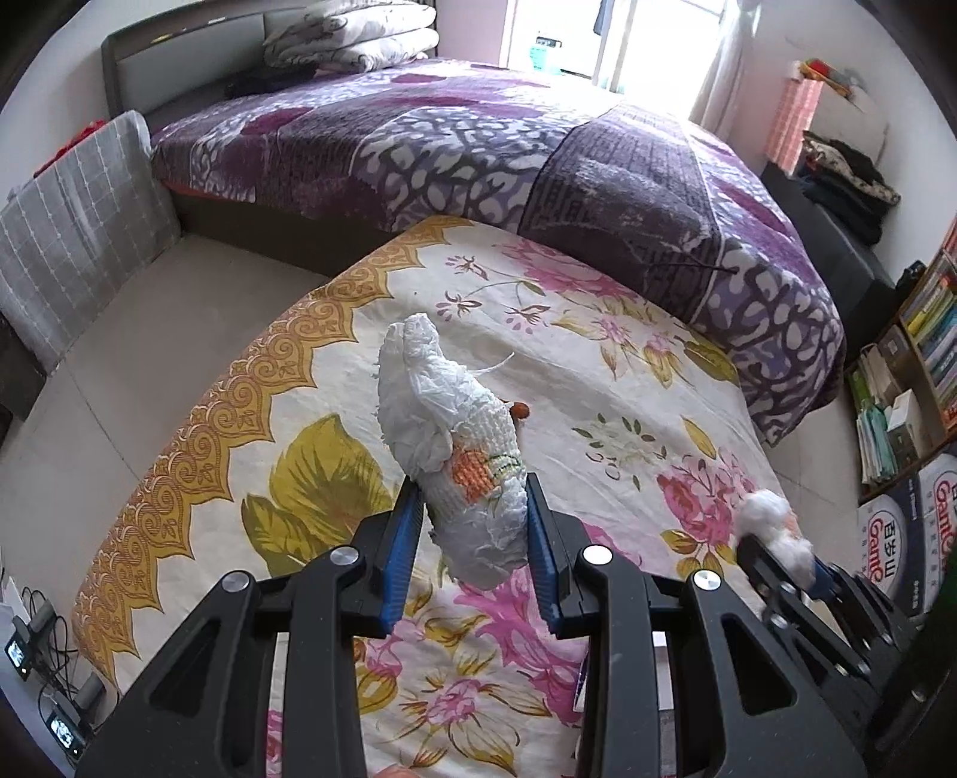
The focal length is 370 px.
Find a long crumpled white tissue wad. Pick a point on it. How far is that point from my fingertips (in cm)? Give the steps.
Where the fingertips would meet: at (470, 492), depth ≈ 13.1 cm
Long crumpled white tissue wad: at (454, 443), depth ≈ 10.2 cm
Ahead = object depth − fingertip depth = 10.2 − 13.1 = -2.9 cm
Right of the fingertips ≈ -0.4 cm
Down from the fingertips ≈ -2.2 cm
Straight-line distance = √(ahead² + right² + down²) = √((-2.9)² + (-0.4)² + (-2.2)²) = 3.7 cm
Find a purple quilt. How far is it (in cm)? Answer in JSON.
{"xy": [479, 150], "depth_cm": 43.2}
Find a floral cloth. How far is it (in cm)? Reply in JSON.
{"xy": [598, 371], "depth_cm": 32.2}
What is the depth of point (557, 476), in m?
0.276
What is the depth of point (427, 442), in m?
0.102
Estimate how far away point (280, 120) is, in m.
0.534
